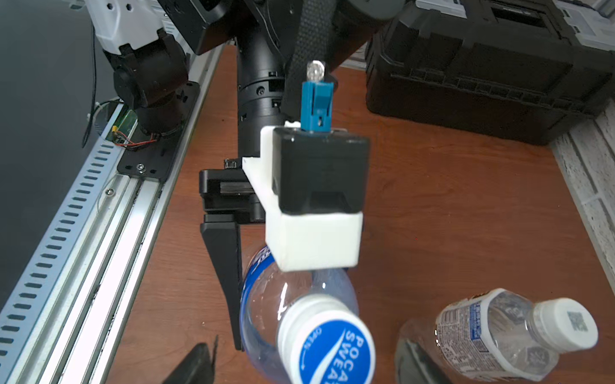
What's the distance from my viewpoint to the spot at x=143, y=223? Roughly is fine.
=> around 38cm
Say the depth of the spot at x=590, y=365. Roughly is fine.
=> around 40cm
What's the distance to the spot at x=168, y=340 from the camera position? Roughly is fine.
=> around 32cm
